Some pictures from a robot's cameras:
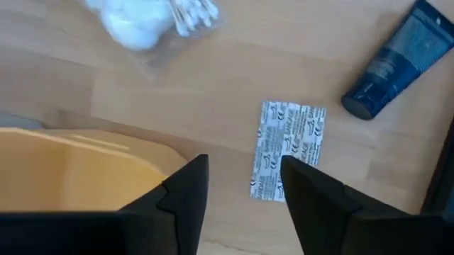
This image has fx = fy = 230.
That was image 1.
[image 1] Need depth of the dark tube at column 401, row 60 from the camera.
It's roughly 6.6 inches from the lens.

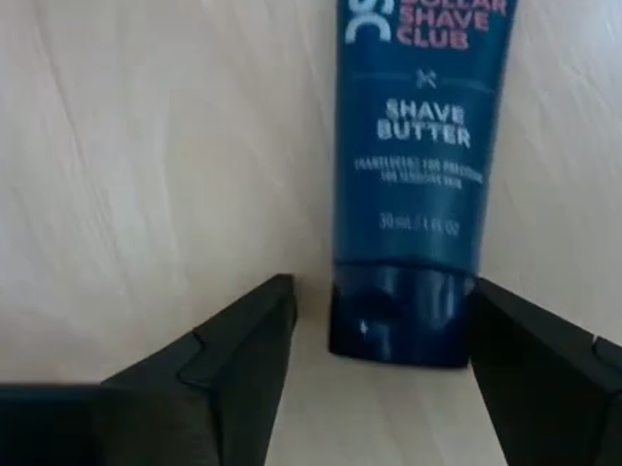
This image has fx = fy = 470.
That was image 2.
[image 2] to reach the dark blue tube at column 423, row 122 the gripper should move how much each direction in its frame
About 0.3 inches right, 1.6 inches up and 0.2 inches back.

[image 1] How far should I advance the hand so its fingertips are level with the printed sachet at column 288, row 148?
Something like 3.5 inches.

